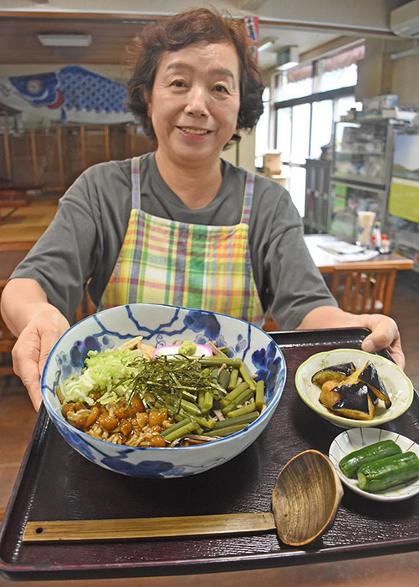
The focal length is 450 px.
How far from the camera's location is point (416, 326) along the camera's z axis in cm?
418

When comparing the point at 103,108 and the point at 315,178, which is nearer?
the point at 103,108

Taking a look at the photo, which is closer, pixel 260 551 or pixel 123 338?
pixel 260 551

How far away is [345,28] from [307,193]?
355 cm

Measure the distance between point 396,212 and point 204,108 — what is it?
4529mm

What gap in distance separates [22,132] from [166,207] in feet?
8.15

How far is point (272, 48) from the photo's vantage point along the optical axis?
8125 mm

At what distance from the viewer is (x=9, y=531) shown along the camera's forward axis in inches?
24.6

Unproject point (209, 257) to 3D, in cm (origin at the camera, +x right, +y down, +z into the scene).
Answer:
(0, -12, 147)

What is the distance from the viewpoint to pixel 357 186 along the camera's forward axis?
603cm

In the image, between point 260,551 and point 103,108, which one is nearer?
point 260,551

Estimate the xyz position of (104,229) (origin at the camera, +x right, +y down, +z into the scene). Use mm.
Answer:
(-339, -207, 1459)

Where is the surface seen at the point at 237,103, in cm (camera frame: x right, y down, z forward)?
(9, -60, 142)

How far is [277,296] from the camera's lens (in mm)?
1421

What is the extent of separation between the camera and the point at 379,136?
220 inches

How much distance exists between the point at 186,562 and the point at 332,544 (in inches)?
8.1

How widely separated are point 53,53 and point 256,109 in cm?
249

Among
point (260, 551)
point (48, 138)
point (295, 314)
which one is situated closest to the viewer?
point (260, 551)

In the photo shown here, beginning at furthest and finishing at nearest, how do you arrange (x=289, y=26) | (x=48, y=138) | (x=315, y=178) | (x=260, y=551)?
(x=315, y=178)
(x=289, y=26)
(x=48, y=138)
(x=260, y=551)

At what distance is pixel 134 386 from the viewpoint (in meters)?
0.82

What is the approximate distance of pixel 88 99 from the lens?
137 inches

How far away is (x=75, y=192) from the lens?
144 cm

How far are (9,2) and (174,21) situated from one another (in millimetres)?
2867
